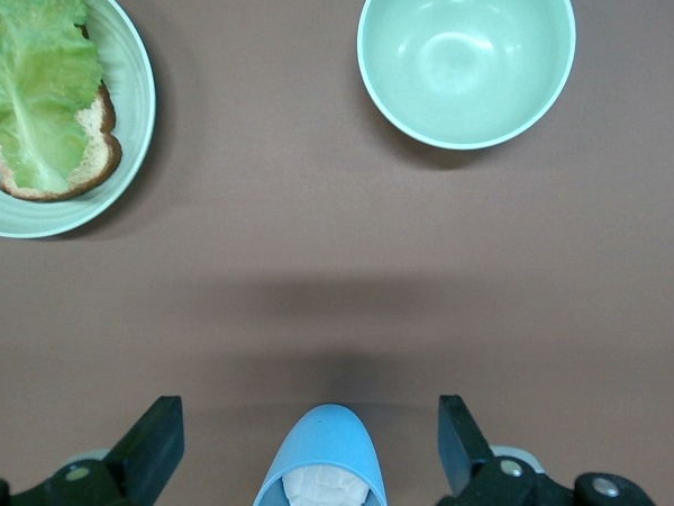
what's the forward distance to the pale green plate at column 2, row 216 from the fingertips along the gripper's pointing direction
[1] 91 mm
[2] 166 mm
2
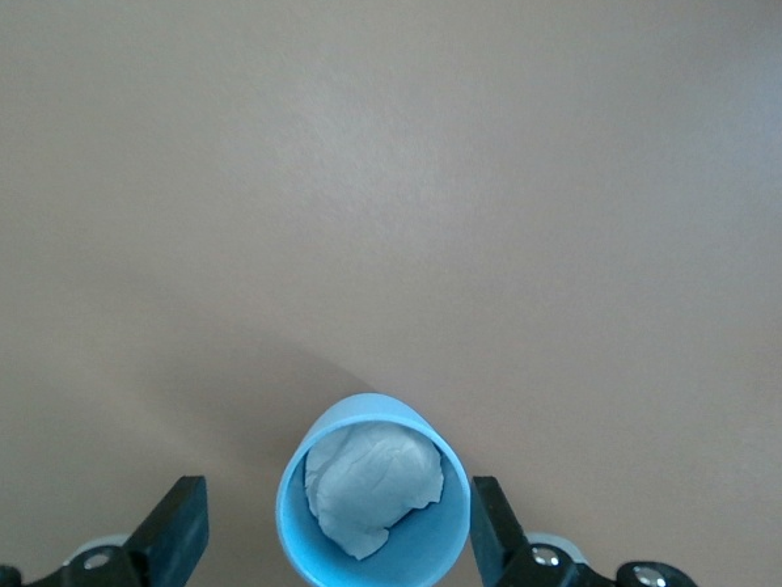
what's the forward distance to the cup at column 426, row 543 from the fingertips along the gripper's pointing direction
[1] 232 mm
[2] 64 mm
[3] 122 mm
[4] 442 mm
2
